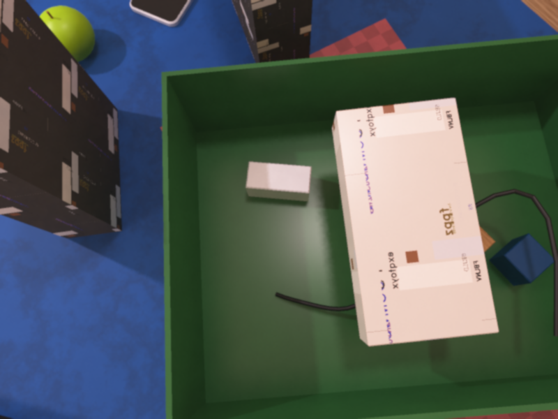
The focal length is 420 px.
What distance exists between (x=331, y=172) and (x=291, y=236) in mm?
86

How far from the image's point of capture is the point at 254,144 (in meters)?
0.484

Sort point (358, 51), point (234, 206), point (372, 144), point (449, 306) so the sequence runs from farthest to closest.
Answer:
1. point (358, 51)
2. point (234, 206)
3. point (372, 144)
4. point (449, 306)

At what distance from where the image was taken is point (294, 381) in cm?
41.8

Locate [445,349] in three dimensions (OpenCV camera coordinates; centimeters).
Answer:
(16.6, 13.9, 42.1)

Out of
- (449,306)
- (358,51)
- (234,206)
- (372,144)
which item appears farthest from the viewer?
(358,51)

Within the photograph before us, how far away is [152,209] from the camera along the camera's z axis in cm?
47.3

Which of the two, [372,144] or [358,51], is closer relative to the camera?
[372,144]

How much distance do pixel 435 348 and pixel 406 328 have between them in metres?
0.124

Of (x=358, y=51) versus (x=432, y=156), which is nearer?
(x=432, y=156)

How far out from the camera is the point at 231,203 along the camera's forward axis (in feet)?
1.533

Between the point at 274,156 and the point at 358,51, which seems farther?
the point at 358,51

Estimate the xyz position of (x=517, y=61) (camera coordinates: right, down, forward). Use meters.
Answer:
(0.227, -0.141, 0.401)

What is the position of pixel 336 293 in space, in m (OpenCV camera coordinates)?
(0.060, 0.087, 0.438)

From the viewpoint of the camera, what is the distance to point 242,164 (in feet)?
1.570

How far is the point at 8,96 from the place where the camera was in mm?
294

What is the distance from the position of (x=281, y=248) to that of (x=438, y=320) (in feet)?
0.595

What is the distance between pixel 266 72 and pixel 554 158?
0.326 meters

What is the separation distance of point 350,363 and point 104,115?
0.368 meters

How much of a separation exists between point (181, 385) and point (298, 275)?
0.163 metres

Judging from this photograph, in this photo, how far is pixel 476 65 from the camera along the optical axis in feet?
1.324

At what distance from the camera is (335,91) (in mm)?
428

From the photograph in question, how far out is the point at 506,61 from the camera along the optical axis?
15.78 inches
